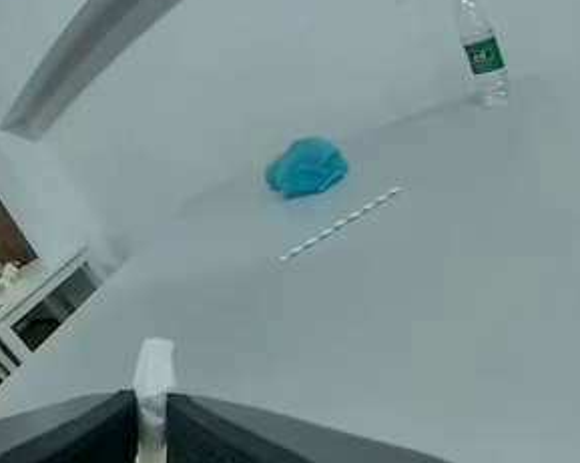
In three-dimensional space, how far apart are the point at (334, 339) and the thin white straw at pixel (332, 229), in inches? -> Roughly 7.6 inches
Between the point at (135, 319) and the point at (29, 111), which is further from where the shot was taken? -> The point at (29, 111)
I'd like to know the distance between the point at (271, 229) and the point at (135, 319). Give it in inches. -> Roughly 10.3 inches
How far off is the thin white straw at pixel (332, 229) from whoever took this picture, in inches? -> Roughly 17.0 inches
